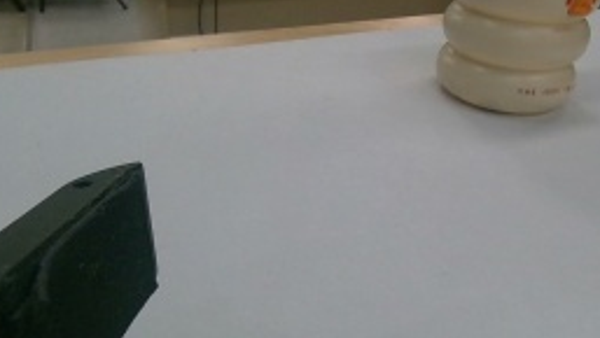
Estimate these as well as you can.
**Question:** the depth at the cream ribbed holder @ column 517, row 31 (millimetres)?
**Answer:** 316 mm

**Question:** Which has the larger distance to the camera, the surface at column 271, row 94 or the surface at column 45, row 329?
**Answer:** the surface at column 271, row 94

**Question:** What is the distance between the camera and the surface at column 143, row 127 (millimetres)?
**Answer:** 321 mm

**Question:** The surface at column 206, row 26 — depth (millimetres)?
**Answer:** 1607 mm

**Question:** Depth to the surface at column 419, row 224, please. (Unit: millimetres)
**Answer:** 240 mm

**Question:** Which sits closer to the camera, the surface at column 584, row 306 or the surface at column 402, row 127, in this frame?
**Answer:** the surface at column 584, row 306

